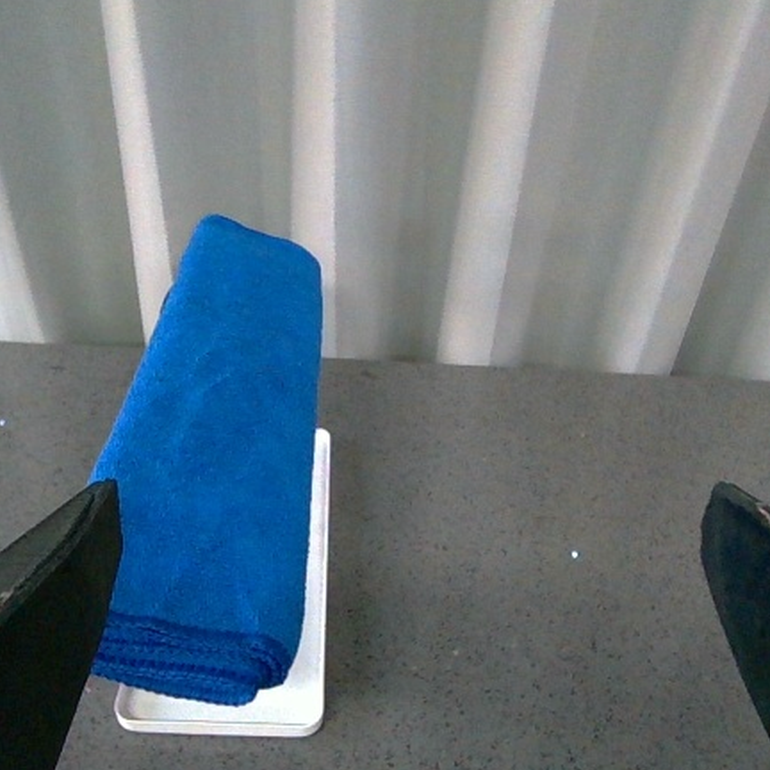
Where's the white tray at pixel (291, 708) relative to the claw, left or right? Left
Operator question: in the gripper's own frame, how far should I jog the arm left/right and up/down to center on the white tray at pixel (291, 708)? Left 34 millimeters, down 276 millimeters
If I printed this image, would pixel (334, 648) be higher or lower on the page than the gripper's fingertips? Lower
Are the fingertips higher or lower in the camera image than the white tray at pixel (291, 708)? Higher
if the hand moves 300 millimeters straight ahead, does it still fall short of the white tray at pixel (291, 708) No
